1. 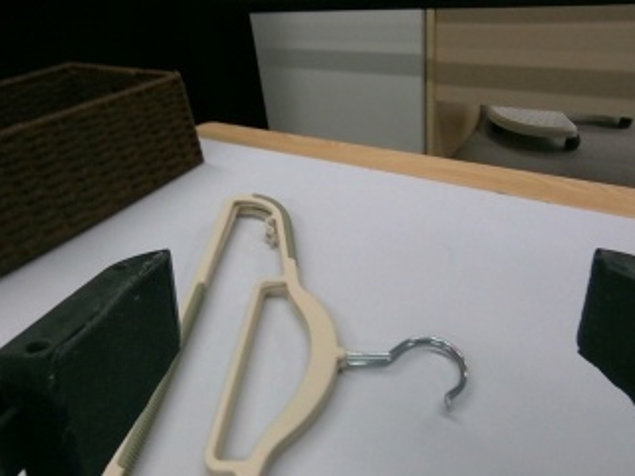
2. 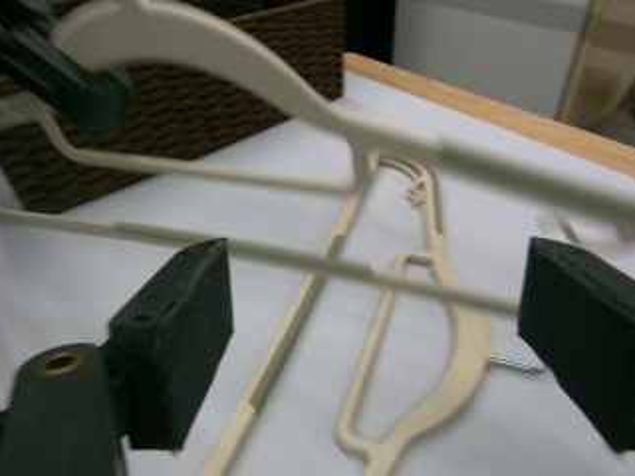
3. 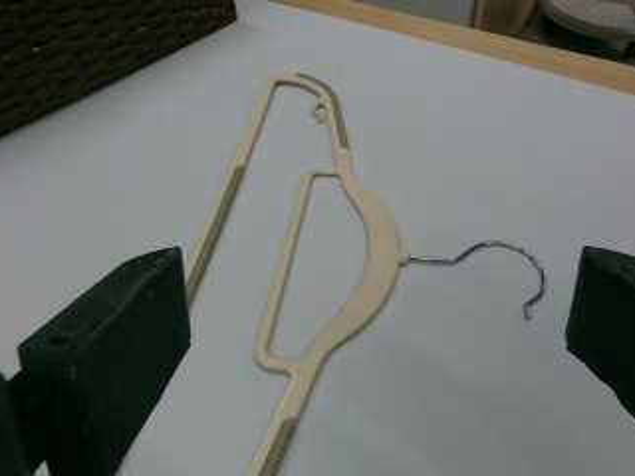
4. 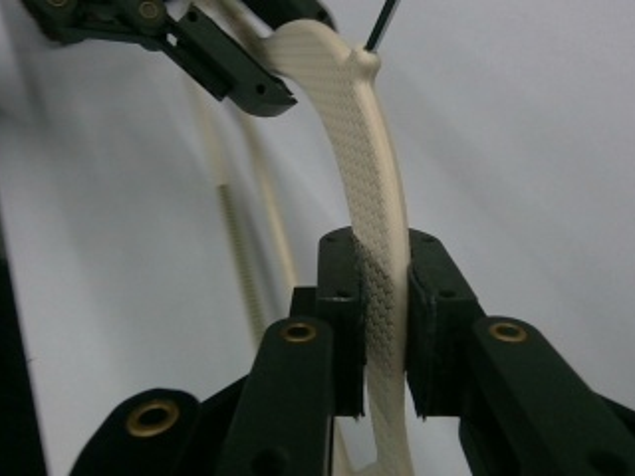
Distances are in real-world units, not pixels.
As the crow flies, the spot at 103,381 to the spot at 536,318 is 7.3 inches.
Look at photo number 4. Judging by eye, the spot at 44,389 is 7.7 inches from the camera.
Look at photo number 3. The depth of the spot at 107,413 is 2.6 inches.
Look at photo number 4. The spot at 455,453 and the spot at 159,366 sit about 5.0 inches from each other.
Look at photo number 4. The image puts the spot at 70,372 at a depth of 7.7 inches.
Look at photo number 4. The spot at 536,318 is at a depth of 6.8 inches.
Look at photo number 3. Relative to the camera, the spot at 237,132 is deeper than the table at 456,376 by 6.1 inches.
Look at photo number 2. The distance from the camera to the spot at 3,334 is 12.1 inches.
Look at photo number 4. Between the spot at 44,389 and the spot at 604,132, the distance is 11.5 inches.
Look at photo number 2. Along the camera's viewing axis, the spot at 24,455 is 2.0 inches out.
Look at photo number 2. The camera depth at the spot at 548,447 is 8.5 inches.
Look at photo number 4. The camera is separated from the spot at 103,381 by 7.5 inches.
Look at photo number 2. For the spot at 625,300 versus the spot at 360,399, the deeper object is the spot at 360,399.
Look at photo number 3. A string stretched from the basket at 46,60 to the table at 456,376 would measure 16.0 inches.
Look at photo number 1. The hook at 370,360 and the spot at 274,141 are 17.8 inches apart.
